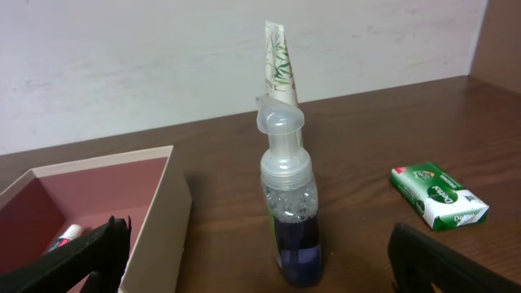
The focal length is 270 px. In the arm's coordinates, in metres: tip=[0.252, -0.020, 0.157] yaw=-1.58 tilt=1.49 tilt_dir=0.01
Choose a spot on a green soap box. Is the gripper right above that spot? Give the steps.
Green soap box: at (448, 206)
Where the gripper would land: below the picture
Error right in the picture: about 0.172 m
Error up in the picture: about 0.144 m
Picture right, in the arm's axes = (cos(yaw), sin(yaw)) = (cos(-1.58), sin(-1.58)) = (-0.009, -1.000)
Picture up, in the arm's axes = (-sin(yaw), cos(yaw)) = (1.000, -0.009)
Move = error right * picture right + error up * picture up = 0.172 * (-0.009, -1.000) + 0.144 * (1.000, -0.009) = (0.142, -0.173) m
New position = tip + move = (0.252, -0.020) + (0.142, -0.173) = (0.394, -0.193) m
Length of the move = sqrt(0.142^2 + (-0.173)^2) = 0.224 m
Lined up (within 0.02 m)? 0.224 >= 0.02, so no
